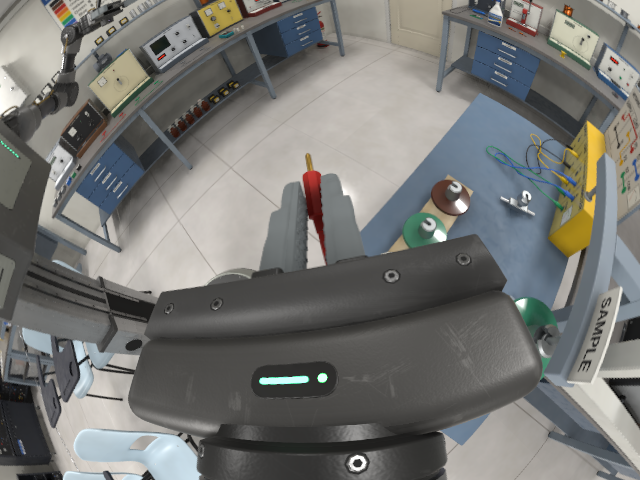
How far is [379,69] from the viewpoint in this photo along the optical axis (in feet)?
6.828

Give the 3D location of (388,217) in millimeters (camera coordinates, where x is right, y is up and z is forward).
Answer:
(169, 55, 581)

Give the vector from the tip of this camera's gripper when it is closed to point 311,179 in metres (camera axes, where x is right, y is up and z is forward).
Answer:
(-0.001, 0.007, -0.003)

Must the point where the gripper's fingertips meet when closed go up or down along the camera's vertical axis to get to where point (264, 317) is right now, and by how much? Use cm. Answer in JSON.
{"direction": "down", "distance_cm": 5.0}

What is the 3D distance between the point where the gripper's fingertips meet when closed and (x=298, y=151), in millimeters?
1742

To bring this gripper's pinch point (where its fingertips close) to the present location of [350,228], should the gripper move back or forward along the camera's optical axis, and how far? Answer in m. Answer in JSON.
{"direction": "back", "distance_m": 0.052}

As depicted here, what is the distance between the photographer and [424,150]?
1554mm

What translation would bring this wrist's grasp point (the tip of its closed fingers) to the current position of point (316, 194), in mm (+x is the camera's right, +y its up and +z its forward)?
(2, -3, -6)

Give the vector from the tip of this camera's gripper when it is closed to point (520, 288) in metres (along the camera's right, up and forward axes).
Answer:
(0.488, -0.147, 0.290)

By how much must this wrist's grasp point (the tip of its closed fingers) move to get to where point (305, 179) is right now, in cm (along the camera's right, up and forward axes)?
(-0.5, 0.8, -0.1)

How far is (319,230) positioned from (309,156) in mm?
52

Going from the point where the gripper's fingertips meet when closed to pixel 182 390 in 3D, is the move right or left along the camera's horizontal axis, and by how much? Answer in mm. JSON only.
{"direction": "left", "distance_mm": 30}

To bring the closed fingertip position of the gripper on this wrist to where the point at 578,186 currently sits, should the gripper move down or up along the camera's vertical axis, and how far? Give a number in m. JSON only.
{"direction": "up", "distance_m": 0.111}

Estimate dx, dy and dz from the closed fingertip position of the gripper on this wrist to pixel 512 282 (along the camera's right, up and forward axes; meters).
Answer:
(0.466, -0.132, 0.301)

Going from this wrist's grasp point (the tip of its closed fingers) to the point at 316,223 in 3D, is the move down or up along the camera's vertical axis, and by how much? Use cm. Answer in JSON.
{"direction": "down", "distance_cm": 2.0}

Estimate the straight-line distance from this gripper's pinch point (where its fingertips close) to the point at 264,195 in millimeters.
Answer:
1577

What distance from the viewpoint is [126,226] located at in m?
1.909

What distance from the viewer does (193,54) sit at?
1420mm
